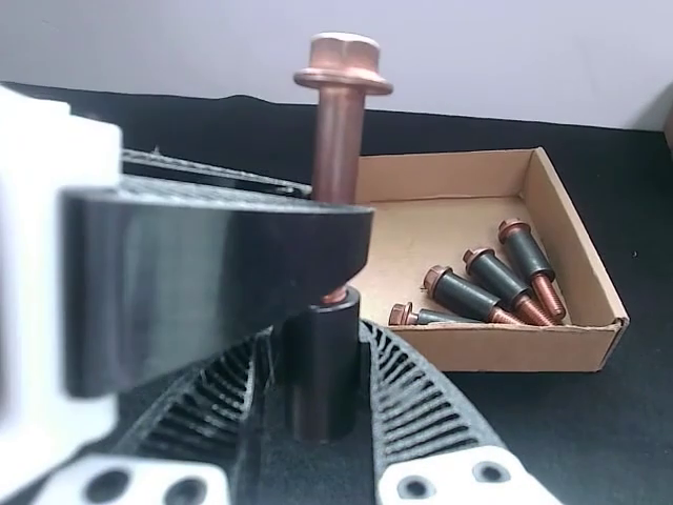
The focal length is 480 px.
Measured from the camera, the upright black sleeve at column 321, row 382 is twelve centimetres away.
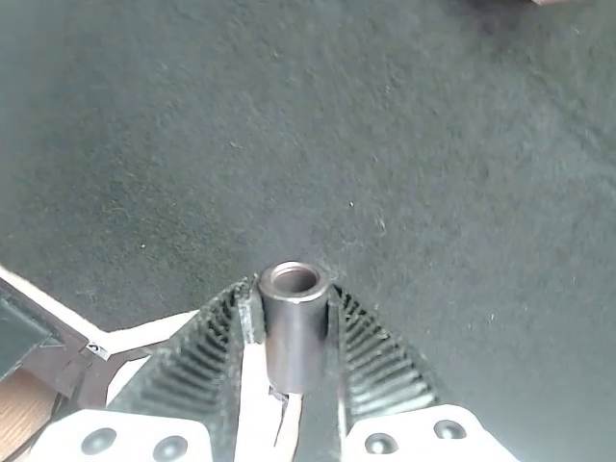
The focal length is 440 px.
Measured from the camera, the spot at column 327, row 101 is twenty-three centimetres away.
